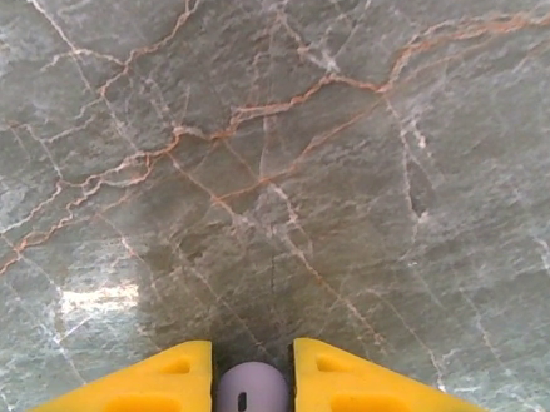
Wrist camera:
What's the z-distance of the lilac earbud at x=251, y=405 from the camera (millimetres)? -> 85 mm
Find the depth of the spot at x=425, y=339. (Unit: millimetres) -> 94 mm
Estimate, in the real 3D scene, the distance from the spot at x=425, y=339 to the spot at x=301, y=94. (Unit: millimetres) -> 52 mm
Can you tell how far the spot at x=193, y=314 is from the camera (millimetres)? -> 92 mm
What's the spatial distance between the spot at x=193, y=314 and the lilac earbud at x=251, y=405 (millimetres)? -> 19 mm
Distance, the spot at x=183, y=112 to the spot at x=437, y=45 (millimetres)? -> 41 mm
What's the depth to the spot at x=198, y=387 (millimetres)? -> 73 mm
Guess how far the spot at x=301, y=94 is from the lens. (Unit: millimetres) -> 77 mm
